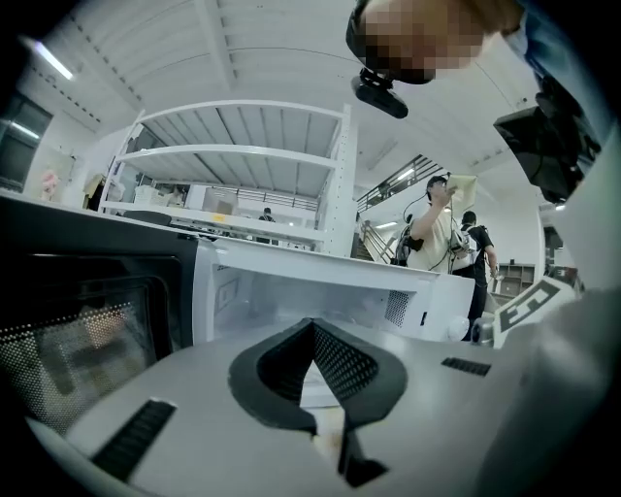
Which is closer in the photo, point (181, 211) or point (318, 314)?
point (318, 314)

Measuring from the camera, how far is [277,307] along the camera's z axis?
402 mm

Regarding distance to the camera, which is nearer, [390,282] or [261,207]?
[390,282]

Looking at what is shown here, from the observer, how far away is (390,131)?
55.25 inches

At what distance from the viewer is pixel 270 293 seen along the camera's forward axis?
1.318 ft

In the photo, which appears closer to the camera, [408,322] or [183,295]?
[183,295]

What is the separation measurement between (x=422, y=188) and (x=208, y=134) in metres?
4.207

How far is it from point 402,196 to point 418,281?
443.8 cm

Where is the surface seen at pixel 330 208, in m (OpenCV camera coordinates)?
(0.105, -0.209, 0.744)

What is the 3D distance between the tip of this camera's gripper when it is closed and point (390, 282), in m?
0.115

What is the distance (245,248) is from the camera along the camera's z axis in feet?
0.495

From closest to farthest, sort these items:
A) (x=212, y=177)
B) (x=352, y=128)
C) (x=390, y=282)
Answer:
(x=390, y=282), (x=212, y=177), (x=352, y=128)

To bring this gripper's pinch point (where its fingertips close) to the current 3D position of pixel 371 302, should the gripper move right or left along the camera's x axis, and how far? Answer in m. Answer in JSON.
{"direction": "right", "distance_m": 0.123}

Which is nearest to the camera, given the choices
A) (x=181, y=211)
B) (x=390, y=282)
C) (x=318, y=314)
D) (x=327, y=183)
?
(x=390, y=282)

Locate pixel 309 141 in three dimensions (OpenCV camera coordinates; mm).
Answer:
(-10, -905, 1076)

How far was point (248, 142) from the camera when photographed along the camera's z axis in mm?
1132

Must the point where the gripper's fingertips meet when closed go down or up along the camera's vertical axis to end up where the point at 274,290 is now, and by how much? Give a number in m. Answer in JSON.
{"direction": "down", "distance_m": 0.069}

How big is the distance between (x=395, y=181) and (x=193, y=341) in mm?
5508

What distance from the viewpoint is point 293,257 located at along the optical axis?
157 mm

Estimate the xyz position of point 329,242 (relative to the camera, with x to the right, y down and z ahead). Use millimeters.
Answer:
(94, -30, 715)

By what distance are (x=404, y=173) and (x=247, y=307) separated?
5084 millimetres

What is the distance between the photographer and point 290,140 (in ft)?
3.554

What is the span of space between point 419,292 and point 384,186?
18.703ft

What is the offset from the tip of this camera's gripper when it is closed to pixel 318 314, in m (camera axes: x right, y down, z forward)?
(0.017, 0.145, 0.302)

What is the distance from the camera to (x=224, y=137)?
3.423 ft

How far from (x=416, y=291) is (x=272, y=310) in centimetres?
36.2

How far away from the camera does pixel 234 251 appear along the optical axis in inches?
5.89
